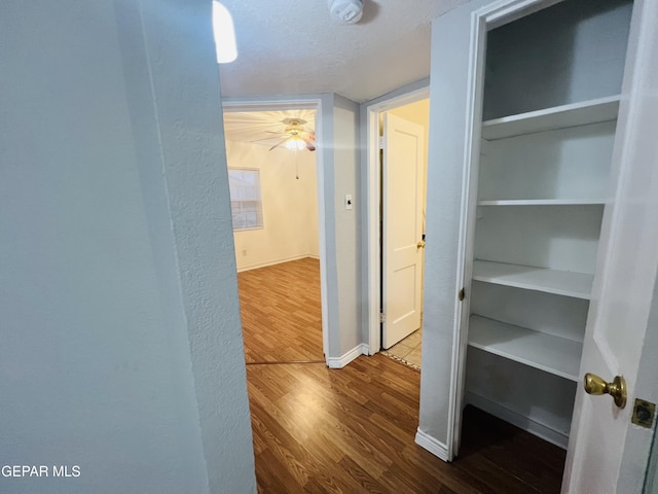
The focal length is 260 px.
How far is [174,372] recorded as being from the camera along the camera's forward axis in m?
0.58

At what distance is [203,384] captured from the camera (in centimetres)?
55

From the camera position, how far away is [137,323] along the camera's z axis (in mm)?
546

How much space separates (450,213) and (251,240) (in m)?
4.49

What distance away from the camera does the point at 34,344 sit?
47 centimetres

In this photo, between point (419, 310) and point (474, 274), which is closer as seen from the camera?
point (474, 274)

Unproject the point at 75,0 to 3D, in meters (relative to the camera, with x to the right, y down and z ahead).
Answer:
(-0.42, -0.41, 0.43)

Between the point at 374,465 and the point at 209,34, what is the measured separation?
1.85 m

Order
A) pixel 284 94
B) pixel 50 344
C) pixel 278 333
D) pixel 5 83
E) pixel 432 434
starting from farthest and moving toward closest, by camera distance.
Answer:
pixel 278 333 → pixel 284 94 → pixel 432 434 → pixel 50 344 → pixel 5 83

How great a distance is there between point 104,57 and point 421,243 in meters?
2.44

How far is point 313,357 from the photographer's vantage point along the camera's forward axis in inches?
91.8

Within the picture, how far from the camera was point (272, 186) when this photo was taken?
538 centimetres

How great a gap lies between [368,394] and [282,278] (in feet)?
9.88

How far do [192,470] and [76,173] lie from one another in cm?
70

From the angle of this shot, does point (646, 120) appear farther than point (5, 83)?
Yes

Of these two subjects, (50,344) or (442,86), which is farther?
(442,86)

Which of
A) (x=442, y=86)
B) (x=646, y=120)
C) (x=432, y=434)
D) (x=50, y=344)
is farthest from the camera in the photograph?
(x=432, y=434)

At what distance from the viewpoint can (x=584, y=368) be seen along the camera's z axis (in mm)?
869

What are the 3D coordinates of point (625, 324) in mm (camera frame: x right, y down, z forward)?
(659, 172, 573)

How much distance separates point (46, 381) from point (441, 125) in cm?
149

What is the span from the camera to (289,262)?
18.8 ft

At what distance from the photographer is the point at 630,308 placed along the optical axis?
1.82ft

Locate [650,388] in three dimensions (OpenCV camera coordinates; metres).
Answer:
(0.59, 0.26, 0.47)
